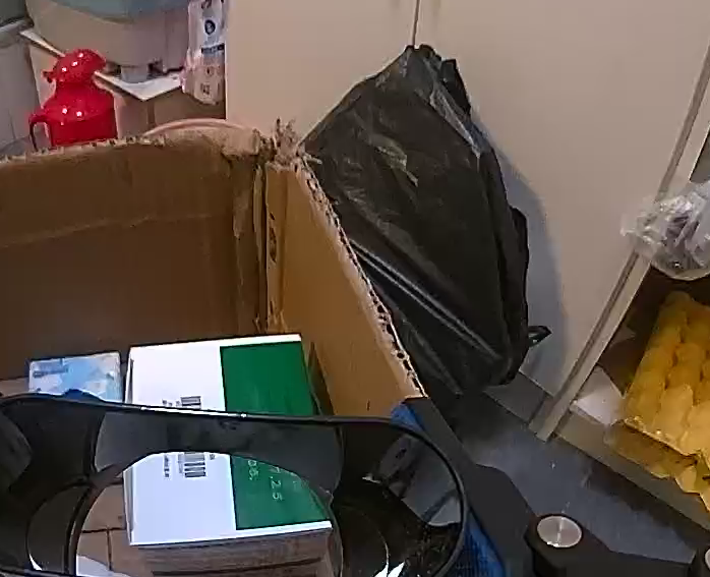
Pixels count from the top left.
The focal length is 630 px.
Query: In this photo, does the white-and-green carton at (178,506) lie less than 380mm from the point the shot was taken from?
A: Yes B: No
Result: A: Yes
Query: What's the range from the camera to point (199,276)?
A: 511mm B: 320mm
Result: B: 320mm
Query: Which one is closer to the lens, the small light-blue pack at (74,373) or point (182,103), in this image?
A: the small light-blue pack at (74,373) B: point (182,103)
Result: A: the small light-blue pack at (74,373)
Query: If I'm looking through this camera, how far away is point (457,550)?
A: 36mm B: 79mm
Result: B: 79mm
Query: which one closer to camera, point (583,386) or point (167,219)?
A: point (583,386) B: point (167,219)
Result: B: point (167,219)
